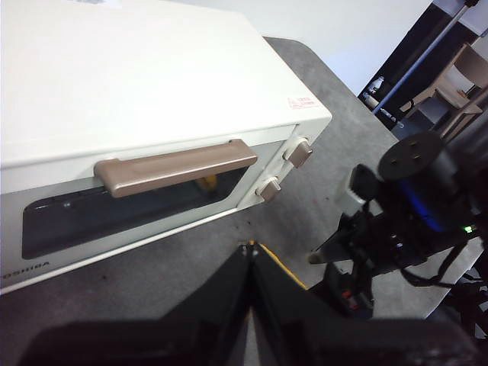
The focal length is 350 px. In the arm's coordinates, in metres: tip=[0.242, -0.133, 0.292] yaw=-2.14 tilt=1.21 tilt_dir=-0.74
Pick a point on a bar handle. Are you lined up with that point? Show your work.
Bar handle: at (136, 175)
Spot straight below the gripper: (183, 353)
Error right in the picture ≈ -0.051 m
Error up in the picture ≈ 0.110 m
Picture right, in the arm's axes = (cos(yaw), sin(yaw)) = (cos(-2.14), sin(-2.14)) = (-0.539, -0.842)
Picture up, in the arm's axes = (-sin(yaw), cos(yaw)) = (0.842, -0.539)
Move = error right * picture right + error up * picture up = -0.051 * (-0.539, -0.842) + 0.110 * (0.842, -0.539) = (0.120, -0.016) m
Goal = tip + move = (0.242, -0.133) + (0.120, -0.016) = (0.362, -0.149) m
Length of the move = sqrt(0.120^2 + (-0.016)^2) = 0.121 m
Lined up (within 0.02 m)? 0.121 >= 0.02, so no
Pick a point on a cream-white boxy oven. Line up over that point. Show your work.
Cream-white boxy oven: at (156, 120)
Spot straight below the gripper: (183, 353)
Error right in the picture ≈ -0.050 m
Error up in the picture ≈ 0.164 m
Picture right, in the arm's axes = (cos(yaw), sin(yaw)) = (cos(-2.14), sin(-2.14)) = (-0.539, -0.842)
Picture up, in the arm's axes = (-sin(yaw), cos(yaw)) = (0.842, -0.539)
Move = error right * picture right + error up * picture up = -0.050 * (-0.539, -0.842) + 0.164 * (0.842, -0.539) = (0.165, -0.046) m
Goal = tip + move = (0.242, -0.133) + (0.165, -0.046) = (0.407, -0.179) m
Length of the move = sqrt(0.165^2 + (-0.046)^2) = 0.171 m
Lined up to begin with (within 0.02 m)? 0.171 >= 0.02, so no
